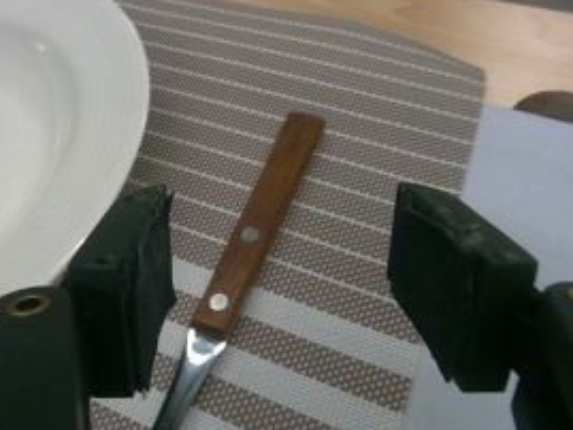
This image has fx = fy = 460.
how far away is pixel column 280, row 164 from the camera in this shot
about 18.2 cm

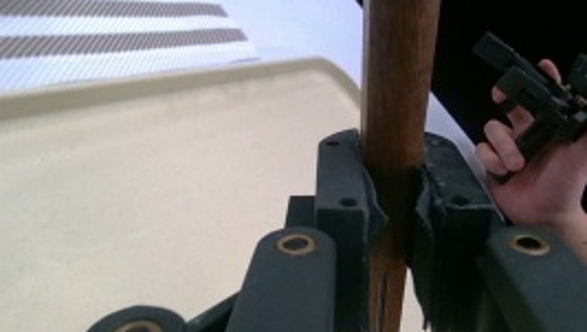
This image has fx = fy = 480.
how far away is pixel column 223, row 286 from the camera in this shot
about 19.8 cm

